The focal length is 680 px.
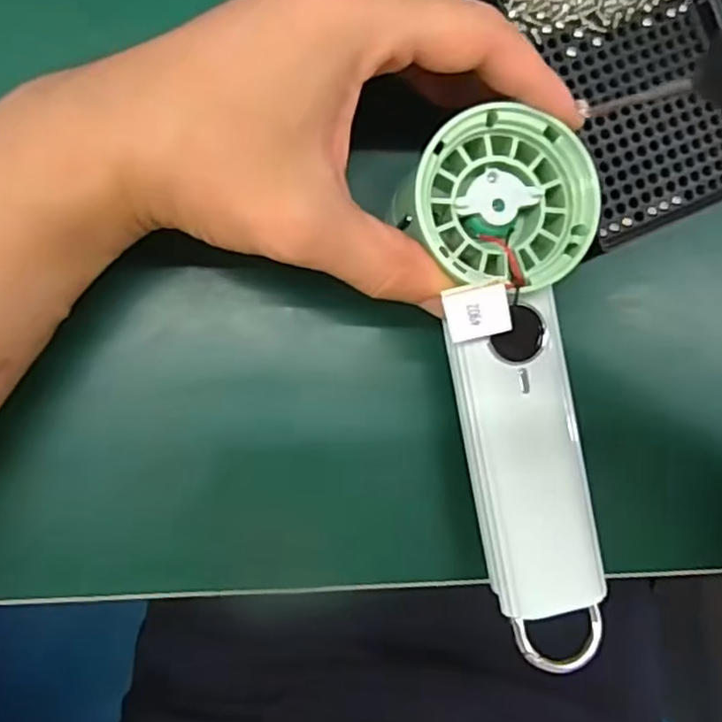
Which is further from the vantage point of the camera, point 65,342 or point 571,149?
point 65,342

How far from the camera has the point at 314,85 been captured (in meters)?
0.187

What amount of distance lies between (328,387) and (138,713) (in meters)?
0.297

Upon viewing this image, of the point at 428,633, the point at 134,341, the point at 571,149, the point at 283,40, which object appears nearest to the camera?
the point at 283,40

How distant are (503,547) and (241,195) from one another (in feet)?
0.487

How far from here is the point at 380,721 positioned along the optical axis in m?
0.423

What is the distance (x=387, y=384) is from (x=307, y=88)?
131mm

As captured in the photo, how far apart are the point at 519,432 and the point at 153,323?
144 millimetres

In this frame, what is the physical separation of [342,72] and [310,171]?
2.8 cm

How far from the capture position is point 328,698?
42.7cm

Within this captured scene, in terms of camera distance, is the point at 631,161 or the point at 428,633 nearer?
the point at 631,161

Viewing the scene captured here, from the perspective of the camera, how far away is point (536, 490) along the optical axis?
9.31 inches

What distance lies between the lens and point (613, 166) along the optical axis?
0.276 meters

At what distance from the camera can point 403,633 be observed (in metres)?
0.440

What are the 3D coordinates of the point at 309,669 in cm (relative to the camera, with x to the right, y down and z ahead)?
(-3.3, 19.6, 43.1)

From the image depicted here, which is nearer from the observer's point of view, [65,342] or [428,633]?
[65,342]

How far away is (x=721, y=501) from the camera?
310 millimetres

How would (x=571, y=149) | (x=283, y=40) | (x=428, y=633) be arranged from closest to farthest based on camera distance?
(x=283, y=40) → (x=571, y=149) → (x=428, y=633)

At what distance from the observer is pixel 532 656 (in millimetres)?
243

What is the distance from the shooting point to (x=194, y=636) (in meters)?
0.440

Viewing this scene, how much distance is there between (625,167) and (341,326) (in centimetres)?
13.3

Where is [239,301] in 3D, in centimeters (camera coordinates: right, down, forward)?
(-4.8, -2.3, 26.6)

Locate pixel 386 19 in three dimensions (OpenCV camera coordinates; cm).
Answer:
(0.7, -9.5, 18.8)
